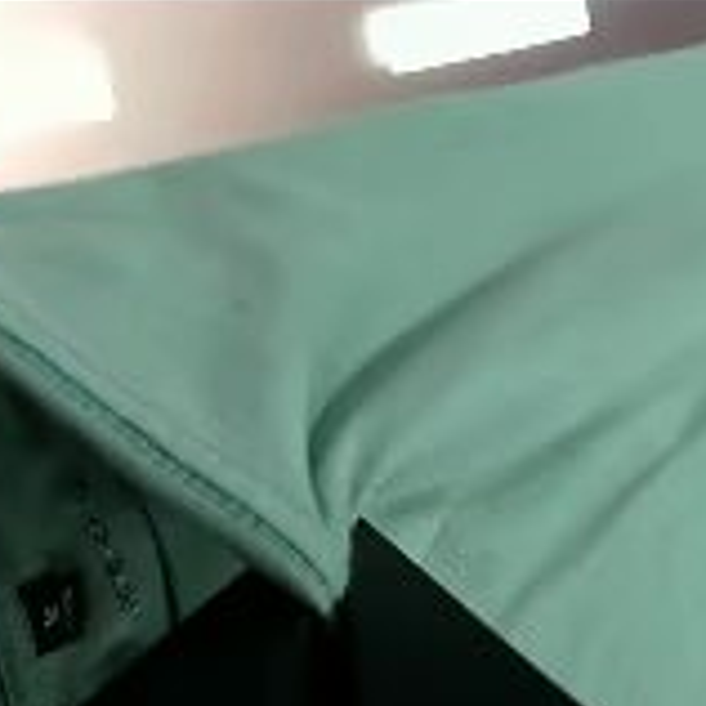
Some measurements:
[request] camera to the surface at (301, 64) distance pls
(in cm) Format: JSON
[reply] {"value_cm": 31}
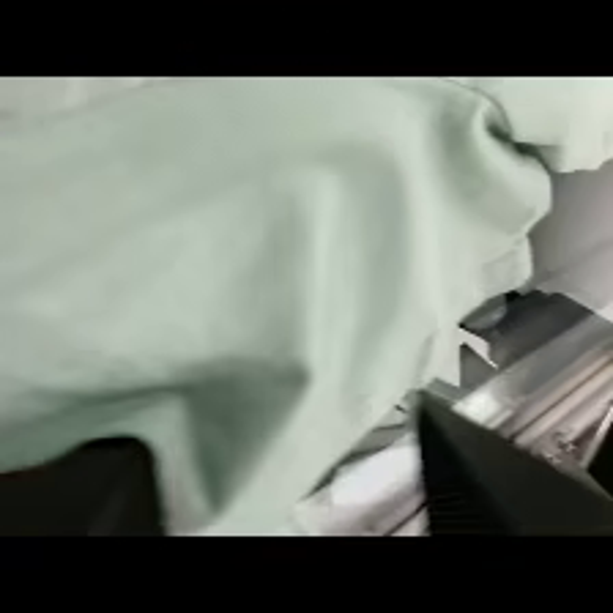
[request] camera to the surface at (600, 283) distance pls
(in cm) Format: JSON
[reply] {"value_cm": 39}
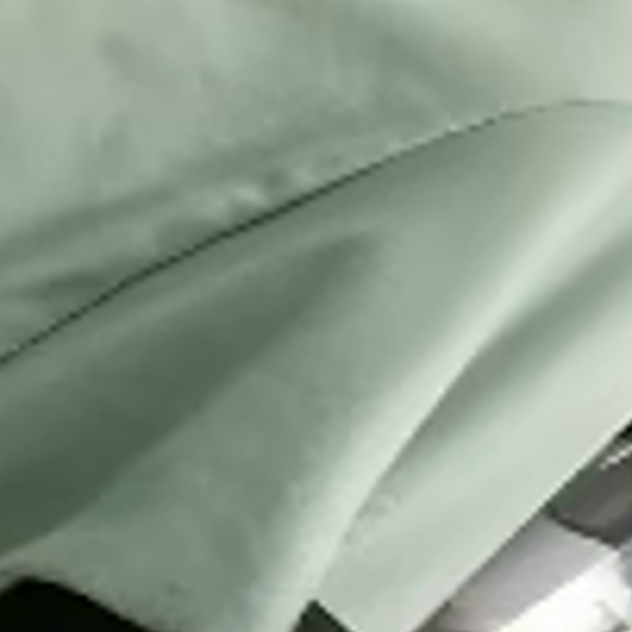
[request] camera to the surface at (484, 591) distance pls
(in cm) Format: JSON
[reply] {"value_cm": 47}
